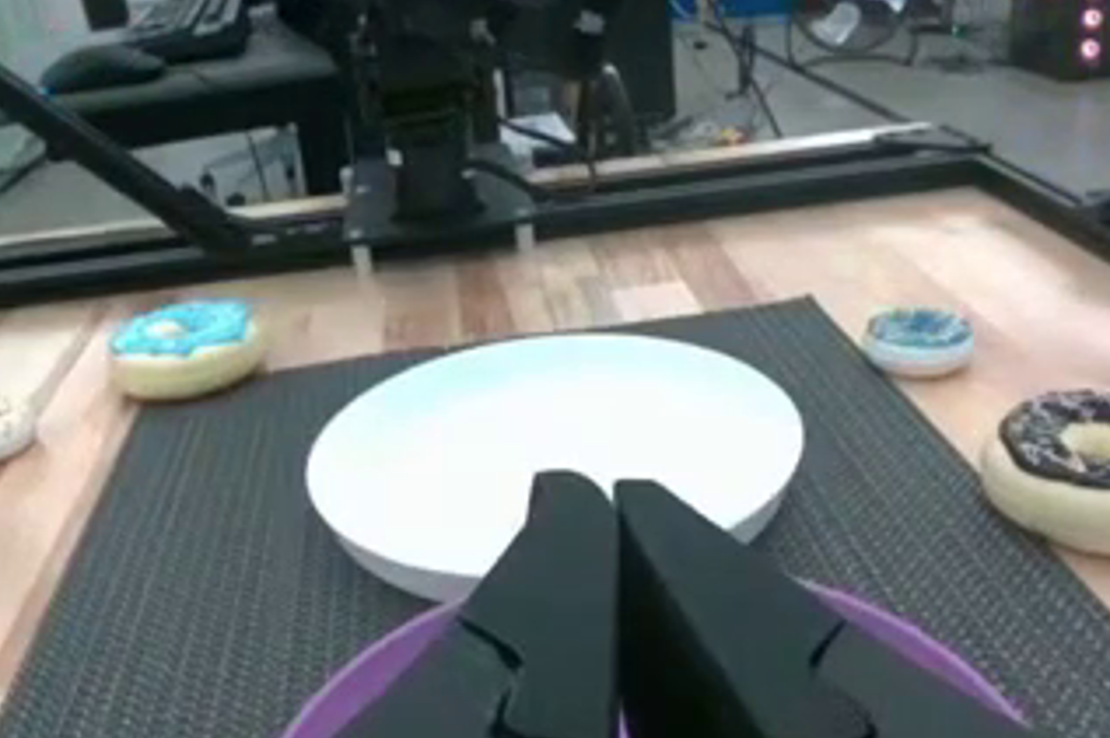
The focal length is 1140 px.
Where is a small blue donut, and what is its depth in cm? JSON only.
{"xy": [183, 330], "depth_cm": 59.5}
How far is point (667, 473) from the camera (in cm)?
45.4
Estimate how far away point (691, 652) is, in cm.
7.5
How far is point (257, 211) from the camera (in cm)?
85.5
